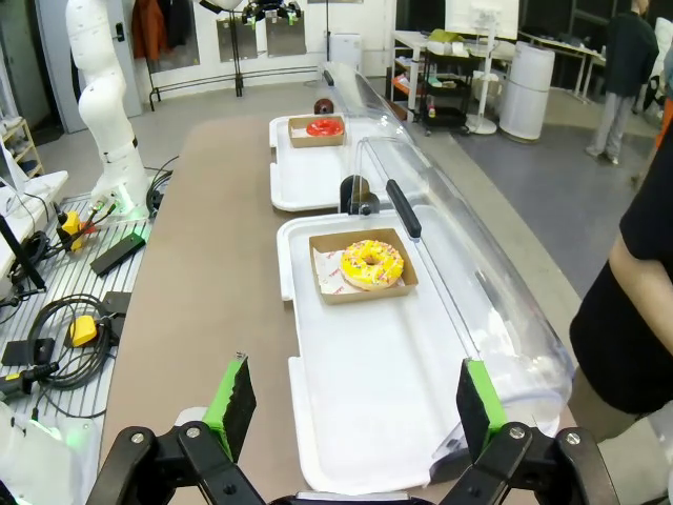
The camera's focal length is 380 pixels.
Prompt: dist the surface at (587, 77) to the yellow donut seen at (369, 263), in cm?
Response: ~576.0 cm

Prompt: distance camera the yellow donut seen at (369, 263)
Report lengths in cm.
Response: ~57.2 cm

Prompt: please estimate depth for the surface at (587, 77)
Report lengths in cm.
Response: ~422.0 cm

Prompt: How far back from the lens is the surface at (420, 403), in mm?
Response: ~425 mm

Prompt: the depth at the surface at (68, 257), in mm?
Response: ~845 mm

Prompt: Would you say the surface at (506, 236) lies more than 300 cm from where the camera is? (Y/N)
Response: N

